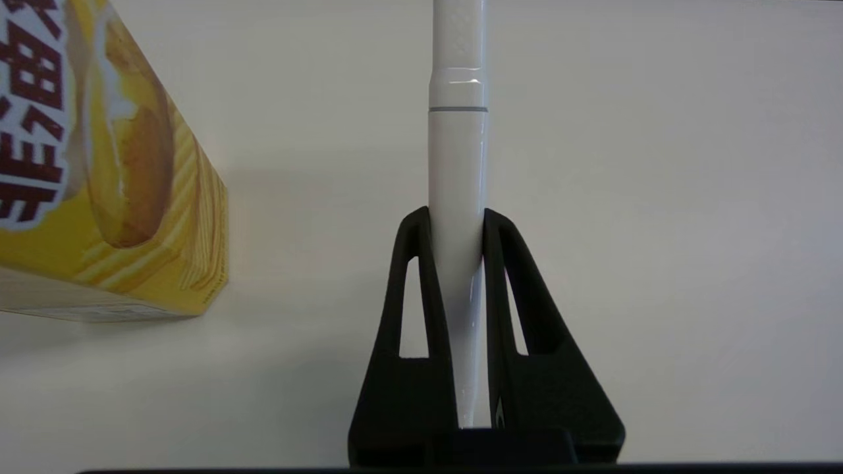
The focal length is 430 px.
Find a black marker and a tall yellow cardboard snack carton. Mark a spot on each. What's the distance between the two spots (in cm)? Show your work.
Black marker: at (458, 164), depth ≈ 11.0 cm
Tall yellow cardboard snack carton: at (112, 164), depth ≈ 8.1 cm
Difference in the image plane ≈ 6.9 cm
Depth difference = 11.0 - 8.1 = 2.9 cm
Total distance = √(difference in the image plane² + depth difference²) = √(6.9² + 2.9²) = 7.5 cm
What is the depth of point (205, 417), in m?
0.16
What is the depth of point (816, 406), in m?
0.21
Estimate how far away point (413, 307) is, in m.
0.19
